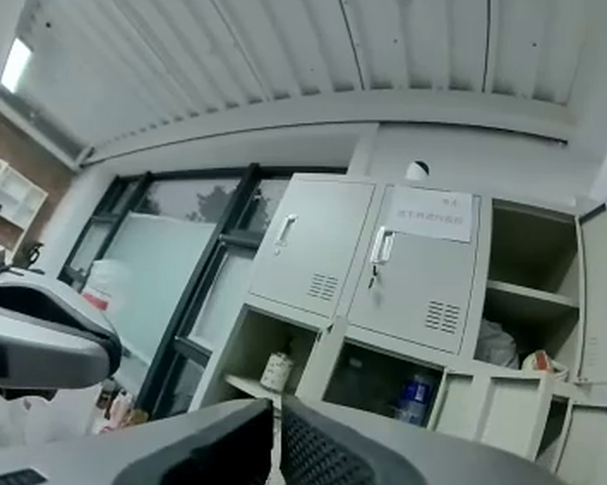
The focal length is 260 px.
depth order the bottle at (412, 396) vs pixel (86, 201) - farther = pixel (86, 201)
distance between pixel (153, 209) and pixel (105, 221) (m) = 1.00
